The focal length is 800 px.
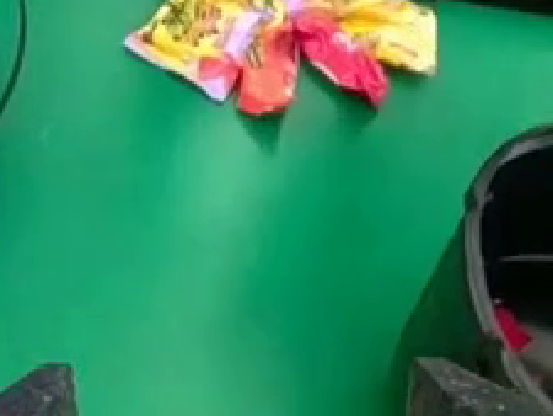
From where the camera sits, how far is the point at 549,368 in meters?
0.43

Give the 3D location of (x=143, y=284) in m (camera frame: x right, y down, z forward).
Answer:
(-0.071, 0.040, 0.411)

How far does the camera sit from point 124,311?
39.8cm

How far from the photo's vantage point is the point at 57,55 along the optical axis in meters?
0.51

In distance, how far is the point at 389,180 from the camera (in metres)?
0.50

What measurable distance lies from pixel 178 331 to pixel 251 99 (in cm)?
17.0

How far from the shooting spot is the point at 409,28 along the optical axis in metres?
0.59

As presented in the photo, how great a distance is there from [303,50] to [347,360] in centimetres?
23.3

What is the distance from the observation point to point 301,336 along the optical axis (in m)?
0.41

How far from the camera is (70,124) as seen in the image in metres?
0.47

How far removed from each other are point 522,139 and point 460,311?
0.09 metres

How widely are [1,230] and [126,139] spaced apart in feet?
0.33

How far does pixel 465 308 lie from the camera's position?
29.1 cm

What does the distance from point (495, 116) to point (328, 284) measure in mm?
198

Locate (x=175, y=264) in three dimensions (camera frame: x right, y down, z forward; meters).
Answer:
(-0.055, 0.031, 0.424)

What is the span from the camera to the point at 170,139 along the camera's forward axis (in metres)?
0.48

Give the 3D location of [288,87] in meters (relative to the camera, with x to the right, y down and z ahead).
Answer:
(0.005, -0.075, 0.515)
